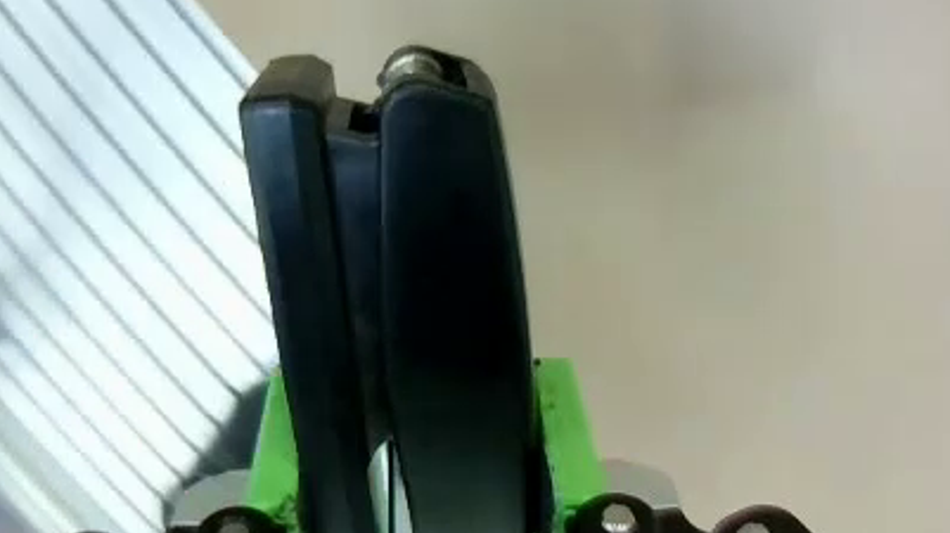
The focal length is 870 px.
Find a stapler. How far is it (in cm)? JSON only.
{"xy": [422, 306], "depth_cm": 11.4}
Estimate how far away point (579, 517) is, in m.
0.104
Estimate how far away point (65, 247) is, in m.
0.532
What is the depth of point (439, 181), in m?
0.109
